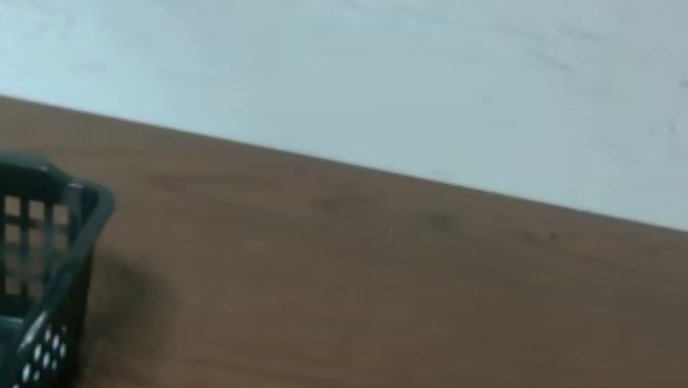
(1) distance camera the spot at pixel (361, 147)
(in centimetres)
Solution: Around 61.8 centimetres
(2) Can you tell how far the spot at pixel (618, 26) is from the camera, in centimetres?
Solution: Around 56.4 centimetres
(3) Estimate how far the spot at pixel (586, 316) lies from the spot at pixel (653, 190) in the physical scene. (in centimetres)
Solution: Around 20.6 centimetres
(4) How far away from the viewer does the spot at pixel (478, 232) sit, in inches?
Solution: Around 21.9 inches
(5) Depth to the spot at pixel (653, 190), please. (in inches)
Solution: Around 24.7 inches
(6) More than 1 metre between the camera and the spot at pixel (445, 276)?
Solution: No
